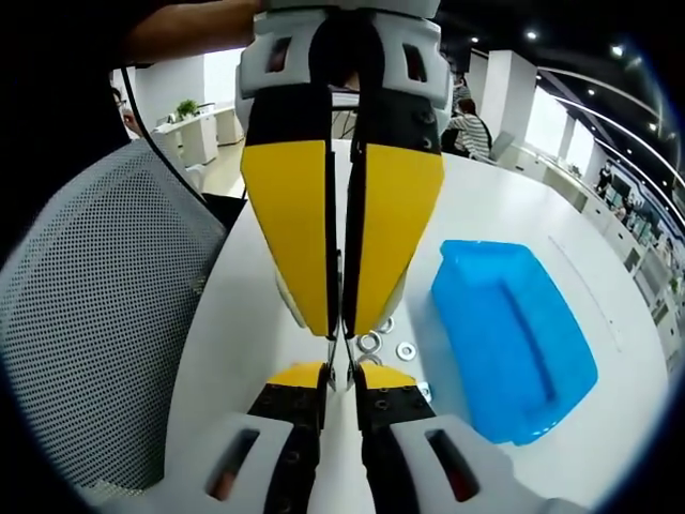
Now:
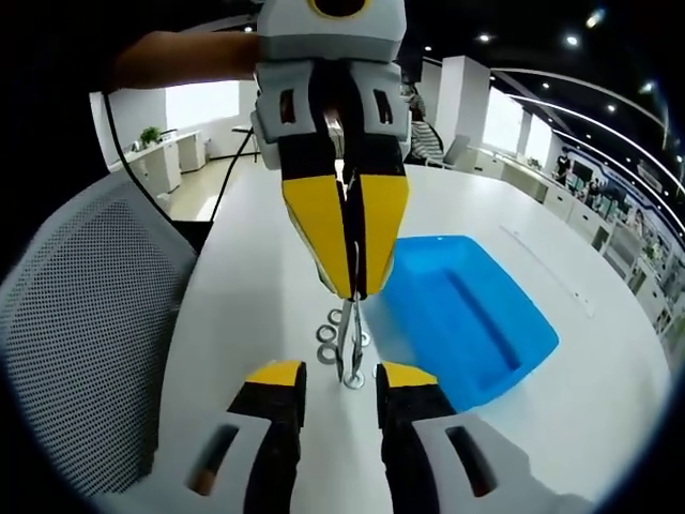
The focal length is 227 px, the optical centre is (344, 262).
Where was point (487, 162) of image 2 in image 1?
[529, 162]
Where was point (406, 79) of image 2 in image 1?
[454, 68]
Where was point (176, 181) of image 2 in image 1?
[212, 153]
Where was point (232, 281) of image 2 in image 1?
[265, 266]
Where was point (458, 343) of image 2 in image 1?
[503, 364]
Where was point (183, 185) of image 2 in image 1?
[219, 158]
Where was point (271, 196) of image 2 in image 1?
hidden
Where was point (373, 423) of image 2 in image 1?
hidden
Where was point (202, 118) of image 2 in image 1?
hidden
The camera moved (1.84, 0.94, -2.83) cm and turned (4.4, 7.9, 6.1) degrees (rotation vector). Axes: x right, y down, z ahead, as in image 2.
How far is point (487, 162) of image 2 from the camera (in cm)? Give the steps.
Match in image 1: (529, 162)
Lens distortion: too large to triangulate
Depth ≈ 258.0 cm
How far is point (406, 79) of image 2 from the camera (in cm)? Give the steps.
Match in image 1: (454, 68)
Lens distortion: too large to triangulate
Depth ≈ 133.1 cm
